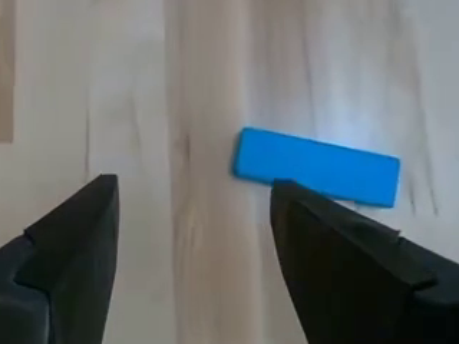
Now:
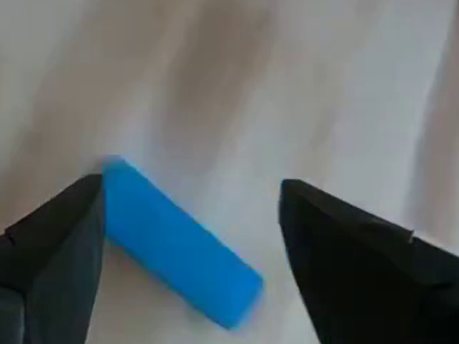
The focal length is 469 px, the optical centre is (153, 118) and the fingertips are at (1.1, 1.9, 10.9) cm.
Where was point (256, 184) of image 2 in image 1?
[361, 97]
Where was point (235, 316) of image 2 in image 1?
[390, 195]
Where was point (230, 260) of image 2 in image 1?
[363, 158]
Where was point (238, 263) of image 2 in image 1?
[371, 157]
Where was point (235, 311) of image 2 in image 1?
[389, 192]
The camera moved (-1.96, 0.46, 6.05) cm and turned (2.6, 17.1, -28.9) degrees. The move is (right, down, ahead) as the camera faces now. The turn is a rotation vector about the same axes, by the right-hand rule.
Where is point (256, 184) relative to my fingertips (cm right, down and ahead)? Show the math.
In image 1: (361, 97)
Lens distortion: small
Corrected for the turn = (361, 97) rotated by (-2.6, -17.1, 28.9) degrees = (195, 181)
Parallax in x = 195 - 256 = -61 px
Pixels from centre = 195 - 153 = 42 px
Depth = (focal length * move right - pixels from centre * move ahead) / parallax = (469 * (-1.96) - 42 * 6.05) / (-61) = (-919.24 - 254.1) / (-61) = -1173.34 / (-61) = 19.2 cm
Right of the camera = (x - centre x) * depth / focal length = (256 - 153) * 19.2 / 469 = 4.2 cm
Down from the camera = (y - centre y) * depth / focal length = (184 - 118) * 19.2 / 469 = 2.7 cm
From the fingertips = (right, down, depth) - fingertips = (4.2, 2.7, 19.2) - (1.1, 1.9, 10.9) = (3.1, 0.8, 8.3) cm
Between the fingers? no
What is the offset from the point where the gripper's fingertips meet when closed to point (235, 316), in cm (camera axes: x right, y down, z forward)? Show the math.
In image 1: (390, 195)
Lens distortion: small
Corrected for the turn = (390, 195) rotated by (-2.6, -17.1, 28.9) degrees = (175, 274)
Parallax in x = 175 - 235 = -60 px
Pixels from centre = 175 - 153 = 22 px
Depth = (focal length * move right - pixels from centre * move ahead) / parallax = (469 * (-1.96) - 22 * 6.05) / (-60) = (-919.24 - 133.1) / (-60) = -1052.34 / (-60) = 17.5 cm
Right of the camera = (x - centre x) * depth / focal length = (235 - 153) * 17.5 / 469 = 3.1 cm
Down from the camera = (y - centre y) * depth / focal length = (316 - 118) * 17.5 / 469 = 7.4 cm
From the fingertips = (right, down, depth) - fingertips = (3.1, 7.4, 17.5) - (1.1, 1.9, 10.9) = (2.0, 5.5, 6.6) cm
Between the fingers? no
